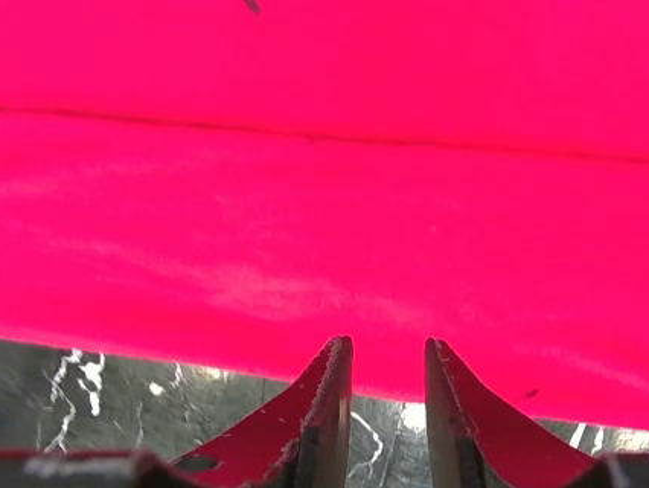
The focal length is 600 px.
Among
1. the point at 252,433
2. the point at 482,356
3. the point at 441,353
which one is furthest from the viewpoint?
the point at 482,356

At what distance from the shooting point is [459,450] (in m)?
0.080

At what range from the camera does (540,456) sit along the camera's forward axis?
7.2cm

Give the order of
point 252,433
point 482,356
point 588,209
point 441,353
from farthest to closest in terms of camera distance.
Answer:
point 482,356 → point 588,209 → point 441,353 → point 252,433

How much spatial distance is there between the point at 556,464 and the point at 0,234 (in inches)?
10.55

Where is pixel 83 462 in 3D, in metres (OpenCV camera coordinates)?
(-0.014, 0.013, 0.036)

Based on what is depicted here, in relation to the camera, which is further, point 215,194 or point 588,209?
point 215,194

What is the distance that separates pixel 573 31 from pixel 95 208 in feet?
0.670

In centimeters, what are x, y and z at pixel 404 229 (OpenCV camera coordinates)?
(3.3, -0.6, 24.1)

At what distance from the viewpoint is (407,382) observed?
25.0cm

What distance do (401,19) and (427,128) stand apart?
0.041 m

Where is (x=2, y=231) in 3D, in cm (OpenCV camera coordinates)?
(-13.9, -0.5, 27.5)

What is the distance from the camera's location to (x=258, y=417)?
3.78 inches

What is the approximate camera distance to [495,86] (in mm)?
223

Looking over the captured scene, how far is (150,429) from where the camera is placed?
0.949ft

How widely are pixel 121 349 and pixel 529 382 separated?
0.592ft

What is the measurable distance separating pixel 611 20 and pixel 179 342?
218 millimetres

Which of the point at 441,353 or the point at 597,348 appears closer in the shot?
the point at 441,353

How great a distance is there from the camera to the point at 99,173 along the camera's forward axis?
26.0 centimetres

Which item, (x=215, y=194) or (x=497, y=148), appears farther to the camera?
(x=215, y=194)

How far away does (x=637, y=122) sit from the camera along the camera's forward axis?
216 mm

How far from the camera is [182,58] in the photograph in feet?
0.802

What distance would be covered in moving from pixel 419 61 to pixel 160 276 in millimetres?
141
